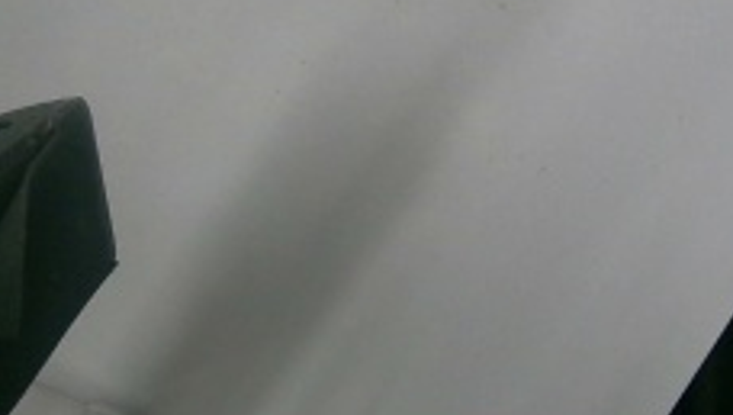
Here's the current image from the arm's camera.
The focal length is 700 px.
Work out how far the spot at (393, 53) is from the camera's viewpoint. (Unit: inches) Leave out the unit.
5.8
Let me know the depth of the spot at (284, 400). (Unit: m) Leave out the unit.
0.162
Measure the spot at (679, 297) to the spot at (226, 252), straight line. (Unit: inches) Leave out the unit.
4.5
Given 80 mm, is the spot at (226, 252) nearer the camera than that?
No
